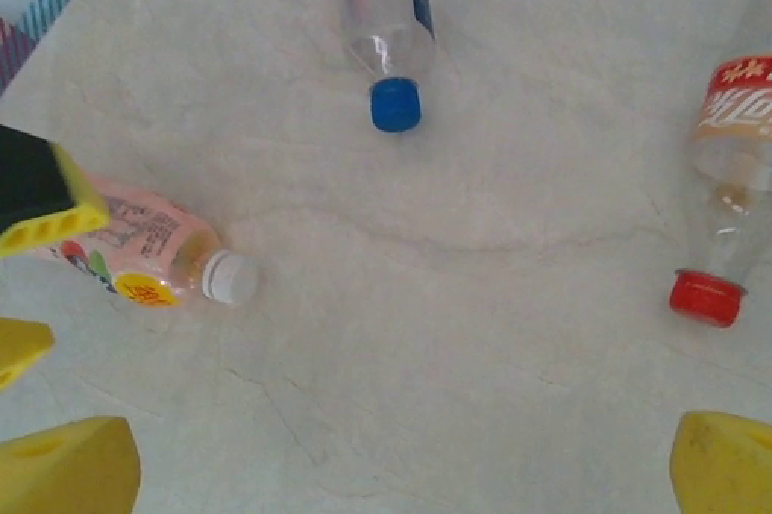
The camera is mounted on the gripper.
Which way, and how far, should the hand shift sideways to be centered on the red cap near (709, 299)? 14cm to the right.
how far forward along the gripper's pointing direction is the red cap near (709, 299) relative to the finger tips 16cm.
Follow the gripper's pointing line: does it get within 4cm of the blue cap near (395, 102)? True or false? True.
Would a 40cm advance of the TCP along its approach vector fall short of the blue cap near (395, 102)? True or false? False.
